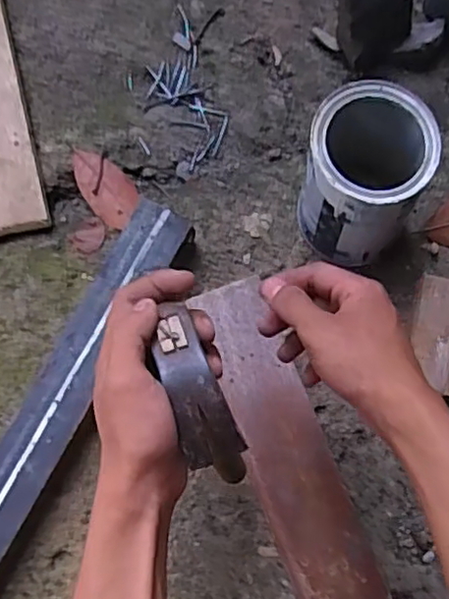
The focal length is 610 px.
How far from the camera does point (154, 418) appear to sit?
0.339 m

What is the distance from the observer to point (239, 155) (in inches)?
27.51

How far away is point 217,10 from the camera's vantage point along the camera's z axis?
0.746 metres

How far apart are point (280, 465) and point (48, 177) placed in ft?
1.249

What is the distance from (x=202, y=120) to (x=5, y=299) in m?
0.278

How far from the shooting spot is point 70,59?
735mm

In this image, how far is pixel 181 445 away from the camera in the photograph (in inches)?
14.10

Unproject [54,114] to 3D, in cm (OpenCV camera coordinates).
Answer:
(-17.1, -17.9, 71.6)

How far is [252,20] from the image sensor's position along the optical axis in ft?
2.438

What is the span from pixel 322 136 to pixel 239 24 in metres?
0.250

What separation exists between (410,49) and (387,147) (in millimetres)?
137

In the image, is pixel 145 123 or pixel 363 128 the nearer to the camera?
pixel 363 128

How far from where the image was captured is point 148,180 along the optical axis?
696mm

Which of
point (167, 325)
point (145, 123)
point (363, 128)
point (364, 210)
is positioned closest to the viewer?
point (167, 325)

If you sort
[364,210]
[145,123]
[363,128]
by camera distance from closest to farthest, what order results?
[364,210] → [363,128] → [145,123]

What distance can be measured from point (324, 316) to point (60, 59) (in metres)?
0.492

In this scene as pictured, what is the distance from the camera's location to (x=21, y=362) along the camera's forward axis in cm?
62.0

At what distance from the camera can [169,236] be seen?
616 mm

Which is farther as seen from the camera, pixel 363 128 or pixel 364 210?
pixel 363 128

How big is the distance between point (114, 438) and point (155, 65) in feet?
1.641

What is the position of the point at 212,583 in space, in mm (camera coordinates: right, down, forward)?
(-13, 273, 547)

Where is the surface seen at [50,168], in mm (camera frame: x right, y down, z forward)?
(-174, -124, 697)

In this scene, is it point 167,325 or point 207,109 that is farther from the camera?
point 207,109
